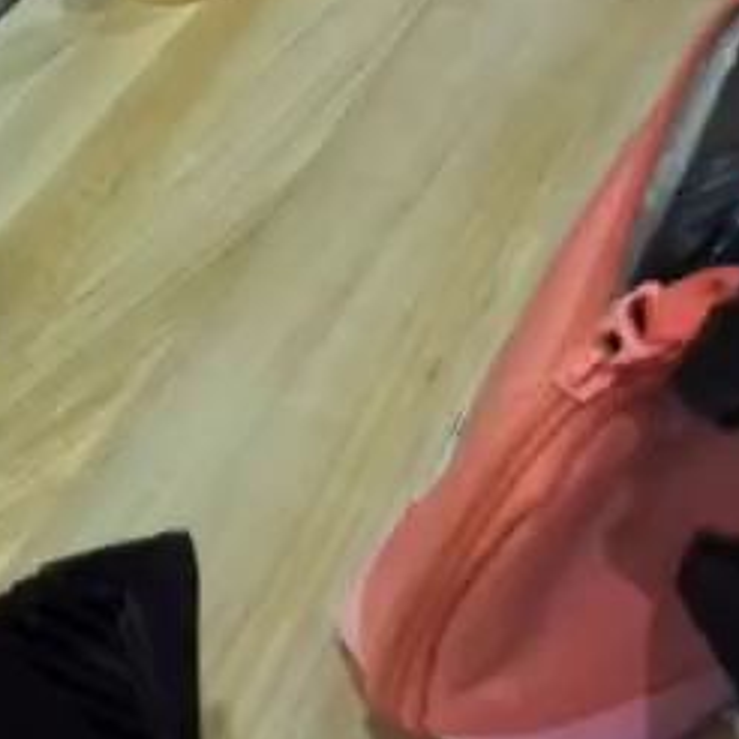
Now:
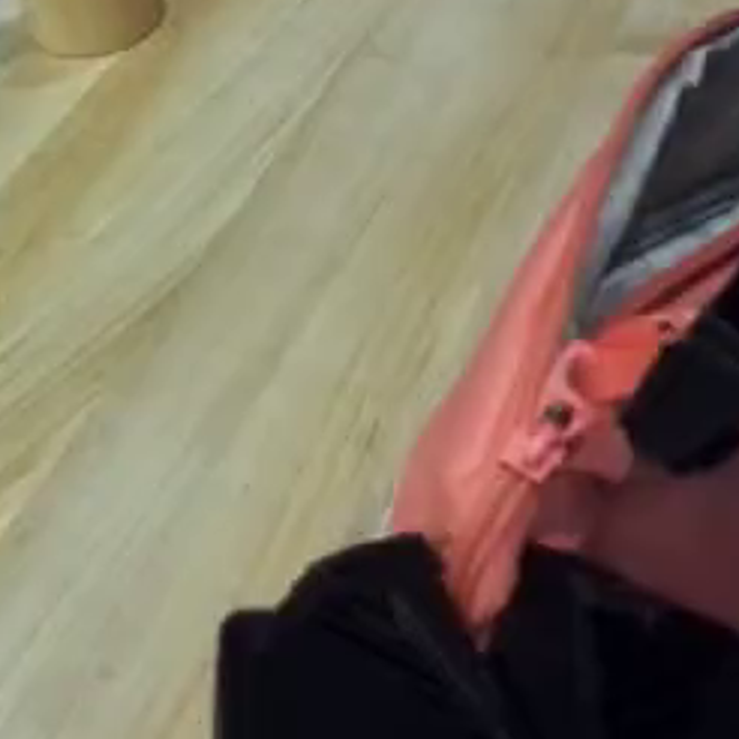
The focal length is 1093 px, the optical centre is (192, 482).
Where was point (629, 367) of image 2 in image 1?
moved
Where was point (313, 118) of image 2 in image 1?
[392, 63]
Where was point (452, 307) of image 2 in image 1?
[518, 248]
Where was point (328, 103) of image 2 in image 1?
[407, 48]
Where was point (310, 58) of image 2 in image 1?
[391, 3]
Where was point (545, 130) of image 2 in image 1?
[619, 75]
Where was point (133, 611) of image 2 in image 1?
[206, 525]
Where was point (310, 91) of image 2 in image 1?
[390, 36]
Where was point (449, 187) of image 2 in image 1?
[521, 131]
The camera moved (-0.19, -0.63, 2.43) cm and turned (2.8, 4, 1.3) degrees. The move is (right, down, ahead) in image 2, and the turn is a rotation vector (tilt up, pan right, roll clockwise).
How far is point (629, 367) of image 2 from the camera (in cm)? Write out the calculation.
Match in image 1: it moved, so can't triangulate
Depth by eye ≈ 18.8 cm
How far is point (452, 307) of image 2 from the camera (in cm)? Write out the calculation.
Match in image 1: (518, 248)
Lens distortion: small
With the camera's turn undone = (518, 248) rotated by (-2.8, -4, -1.3) degrees = (429, 301)
Disparity in x = 429 - 452 = -23 px
Pixels from centre = 429 - 192 = 237 px
Depth = (focal length * move right - pixels from centre * move ahead) / disparity = (1093 * (-0.19) - 237 * 2.43) / (-23) = (-207.67 - 575.91) / (-23) = -783.58 / (-23) = 34.1 cm
